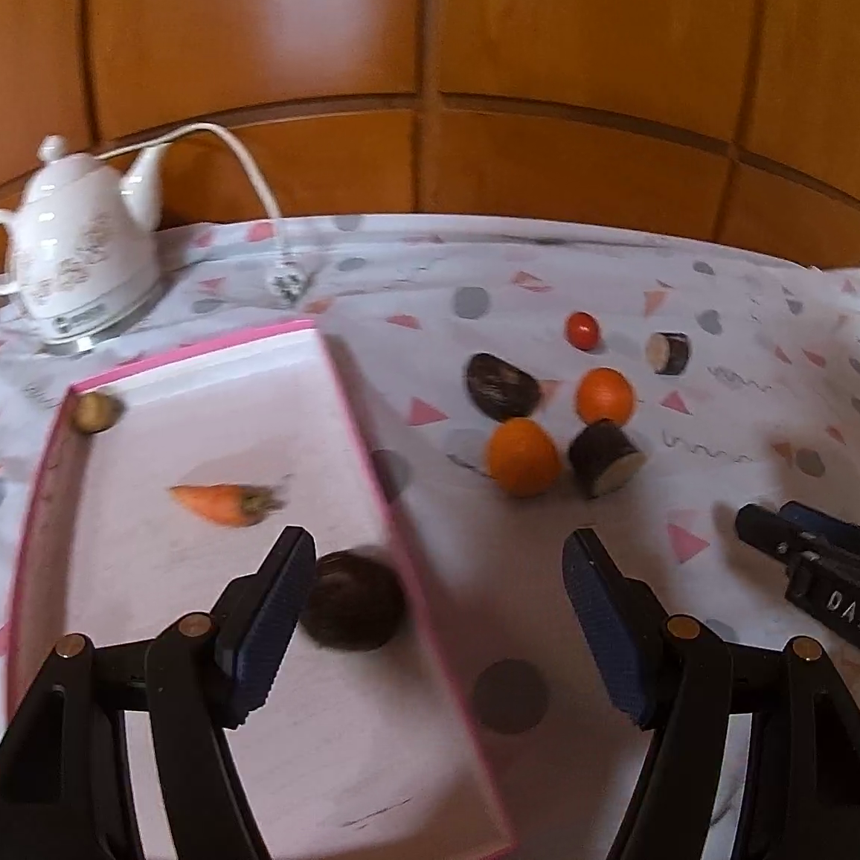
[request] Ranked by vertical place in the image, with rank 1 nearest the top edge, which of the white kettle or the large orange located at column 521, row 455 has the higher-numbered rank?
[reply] the large orange
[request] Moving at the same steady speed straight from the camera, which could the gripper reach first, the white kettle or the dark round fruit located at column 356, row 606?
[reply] the dark round fruit
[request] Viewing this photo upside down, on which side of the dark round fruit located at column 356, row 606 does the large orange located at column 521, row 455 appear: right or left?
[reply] left
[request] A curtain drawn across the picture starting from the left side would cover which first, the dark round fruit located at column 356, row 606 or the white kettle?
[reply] the white kettle
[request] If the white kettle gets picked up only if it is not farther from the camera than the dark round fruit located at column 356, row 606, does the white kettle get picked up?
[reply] no
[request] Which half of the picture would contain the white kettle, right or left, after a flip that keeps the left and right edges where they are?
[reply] left
